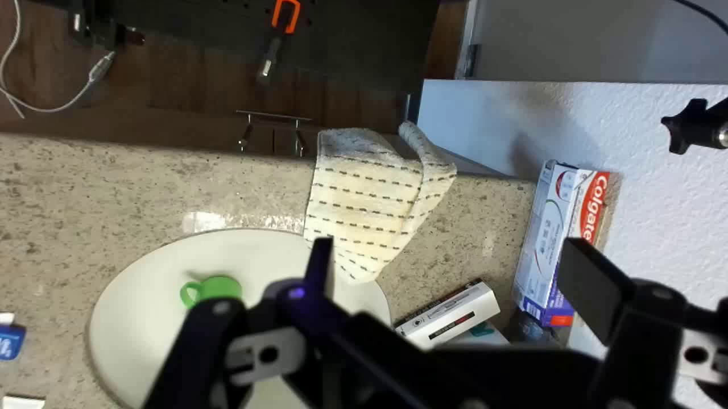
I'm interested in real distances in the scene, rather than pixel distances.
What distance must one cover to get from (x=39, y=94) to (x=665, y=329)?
4.814 ft

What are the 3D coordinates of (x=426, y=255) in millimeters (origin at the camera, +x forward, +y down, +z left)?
(628, 75, -89)

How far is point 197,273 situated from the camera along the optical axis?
0.563 meters

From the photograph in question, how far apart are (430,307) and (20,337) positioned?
550 millimetres

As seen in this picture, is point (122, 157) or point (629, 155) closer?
point (122, 157)

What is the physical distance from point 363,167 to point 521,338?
0.386 metres

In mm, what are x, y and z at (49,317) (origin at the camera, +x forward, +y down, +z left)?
(526, 141, 401)

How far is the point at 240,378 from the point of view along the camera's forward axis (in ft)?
0.364

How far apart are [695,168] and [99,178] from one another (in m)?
0.685

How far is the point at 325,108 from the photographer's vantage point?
138.2 centimetres

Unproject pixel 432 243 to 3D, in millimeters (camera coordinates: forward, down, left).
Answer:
(623, 56, -97)

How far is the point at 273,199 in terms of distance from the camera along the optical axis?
1.808 feet

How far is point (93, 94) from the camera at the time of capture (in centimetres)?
119.4

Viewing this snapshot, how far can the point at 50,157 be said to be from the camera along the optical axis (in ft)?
1.565

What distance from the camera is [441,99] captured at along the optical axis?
1103 millimetres

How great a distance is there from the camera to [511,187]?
62.3 cm

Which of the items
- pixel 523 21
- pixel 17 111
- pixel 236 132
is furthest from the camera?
pixel 17 111

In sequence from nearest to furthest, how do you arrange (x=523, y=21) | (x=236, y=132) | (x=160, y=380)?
(x=160, y=380) → (x=236, y=132) → (x=523, y=21)

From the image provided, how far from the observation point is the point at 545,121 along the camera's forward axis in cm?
70.4

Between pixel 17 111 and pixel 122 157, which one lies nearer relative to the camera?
pixel 122 157

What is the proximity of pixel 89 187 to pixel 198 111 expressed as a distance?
85.3cm

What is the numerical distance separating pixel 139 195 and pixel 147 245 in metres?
0.067

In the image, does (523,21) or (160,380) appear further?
(523,21)
